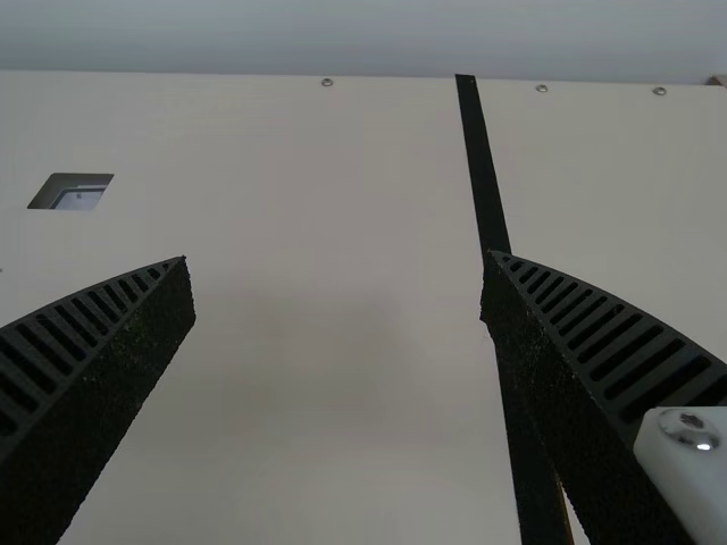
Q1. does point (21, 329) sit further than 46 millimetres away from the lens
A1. yep

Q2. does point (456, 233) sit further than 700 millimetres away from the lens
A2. nope

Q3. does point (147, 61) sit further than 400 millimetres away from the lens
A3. yep

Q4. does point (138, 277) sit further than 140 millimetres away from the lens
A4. nope

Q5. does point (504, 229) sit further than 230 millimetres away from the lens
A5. yep

